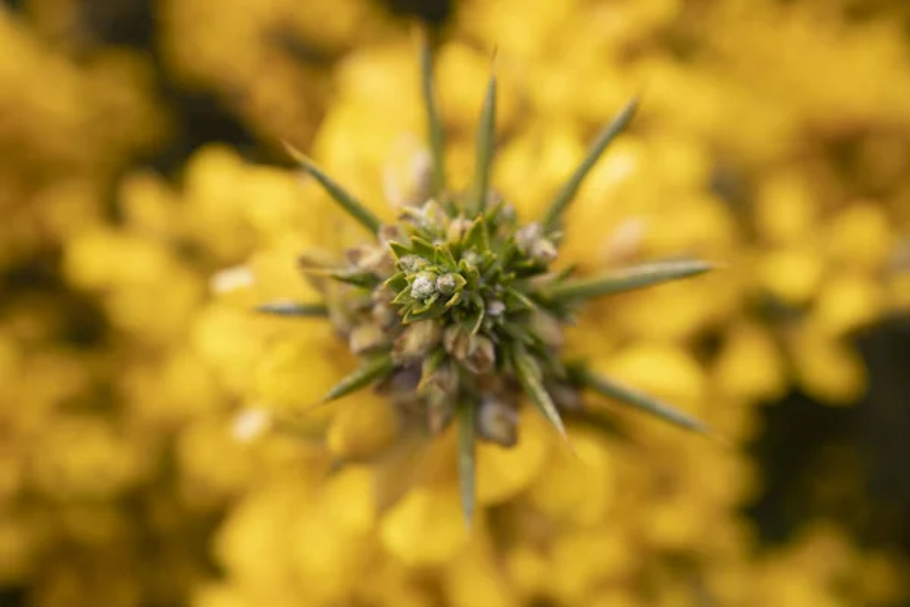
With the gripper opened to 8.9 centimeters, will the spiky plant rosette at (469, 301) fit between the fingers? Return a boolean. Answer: True
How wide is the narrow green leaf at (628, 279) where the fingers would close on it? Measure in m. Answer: Approx. 0.002 meters
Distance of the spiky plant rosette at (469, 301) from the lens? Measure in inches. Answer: Approx. 4.9 inches
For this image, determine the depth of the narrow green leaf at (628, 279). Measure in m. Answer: Approx. 0.133 meters
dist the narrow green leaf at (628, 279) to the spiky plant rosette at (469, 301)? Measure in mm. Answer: Approx. 17 millimeters
